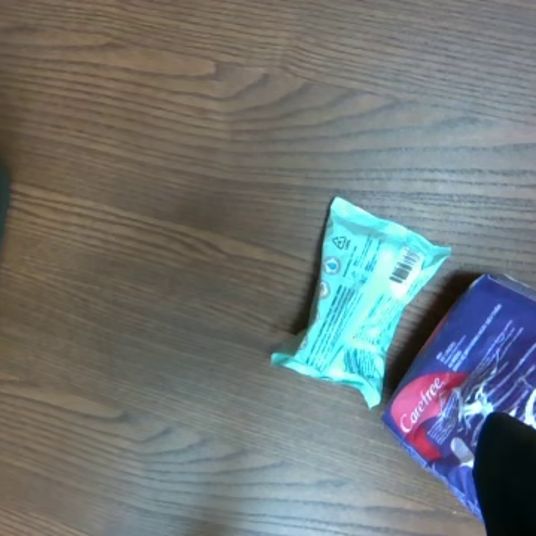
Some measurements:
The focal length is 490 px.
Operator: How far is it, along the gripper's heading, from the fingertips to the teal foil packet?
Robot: Something like 8.4 inches.
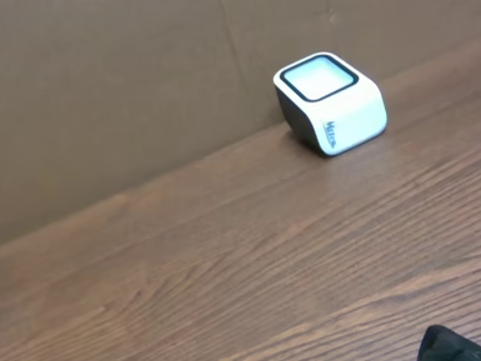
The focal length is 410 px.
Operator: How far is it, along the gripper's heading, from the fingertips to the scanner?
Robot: Something like 15.8 inches.
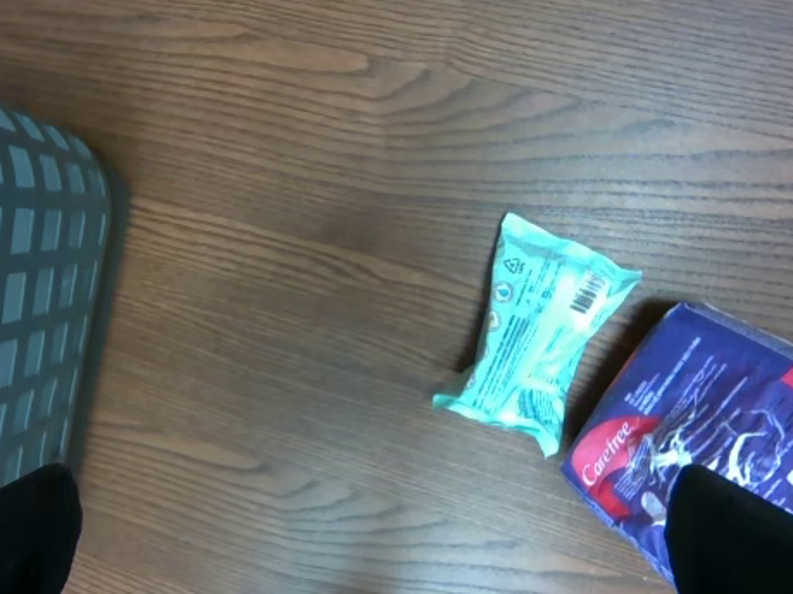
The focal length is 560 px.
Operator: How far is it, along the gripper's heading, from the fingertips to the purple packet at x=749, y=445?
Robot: Something like 4.9 inches.
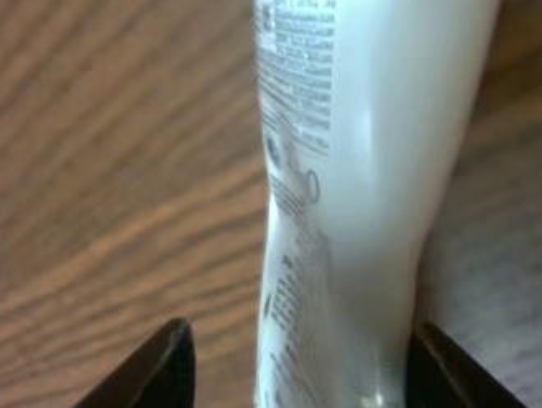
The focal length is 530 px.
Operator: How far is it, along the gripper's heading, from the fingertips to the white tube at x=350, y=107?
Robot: Something like 1.1 inches.
